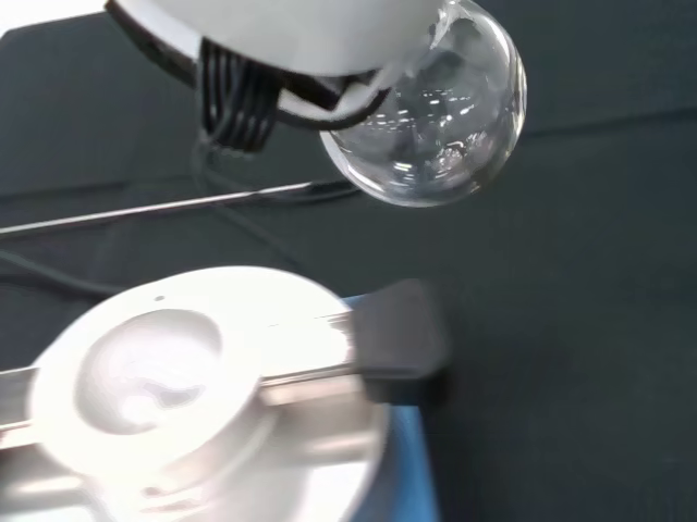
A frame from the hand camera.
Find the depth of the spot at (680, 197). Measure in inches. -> Around 15.8 inches
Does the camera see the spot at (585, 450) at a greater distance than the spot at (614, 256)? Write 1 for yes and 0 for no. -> 0
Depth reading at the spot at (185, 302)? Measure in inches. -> Around 9.3 inches
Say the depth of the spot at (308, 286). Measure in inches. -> Around 10.5 inches
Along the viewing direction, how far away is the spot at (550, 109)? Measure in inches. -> Around 19.1 inches
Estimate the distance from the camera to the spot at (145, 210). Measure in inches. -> Around 18.6 inches
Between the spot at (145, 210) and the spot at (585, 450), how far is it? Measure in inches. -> Around 12.9 inches
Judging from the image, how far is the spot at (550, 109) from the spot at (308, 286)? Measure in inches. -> Around 11.7 inches
